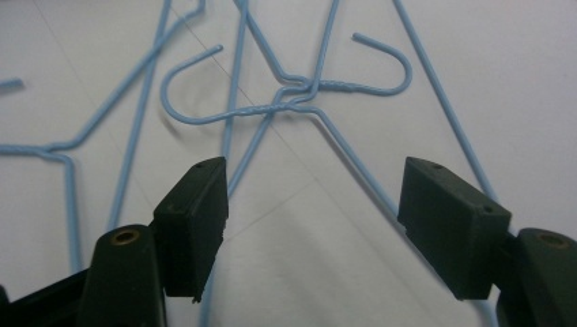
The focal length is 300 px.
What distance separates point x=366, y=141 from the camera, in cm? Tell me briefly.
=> In camera coordinates, point x=366, y=141 has a depth of 20.1 centimetres.
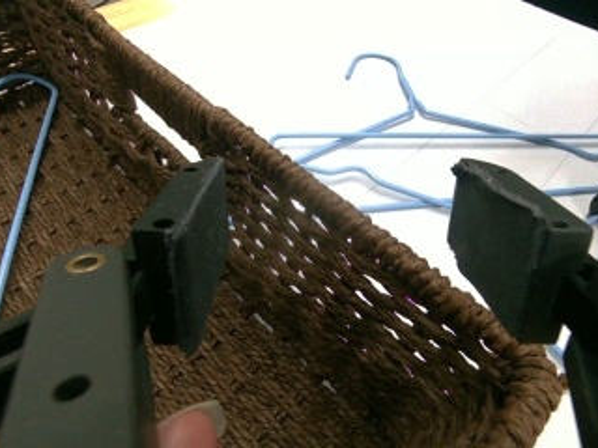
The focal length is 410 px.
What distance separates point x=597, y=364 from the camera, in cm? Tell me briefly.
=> In camera coordinates, point x=597, y=364 has a depth of 6.8 centimetres.
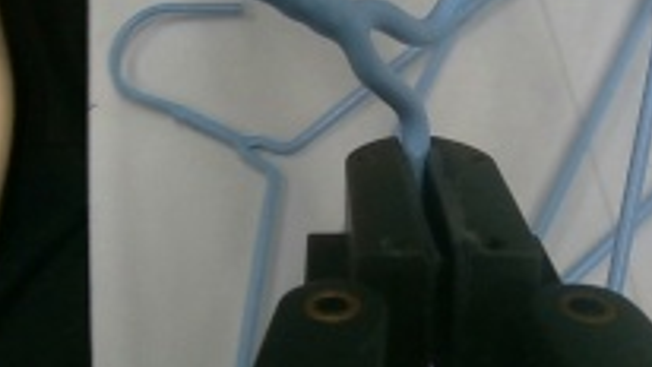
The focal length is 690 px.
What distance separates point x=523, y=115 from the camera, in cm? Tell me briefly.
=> In camera coordinates, point x=523, y=115 has a depth of 26.4 centimetres.
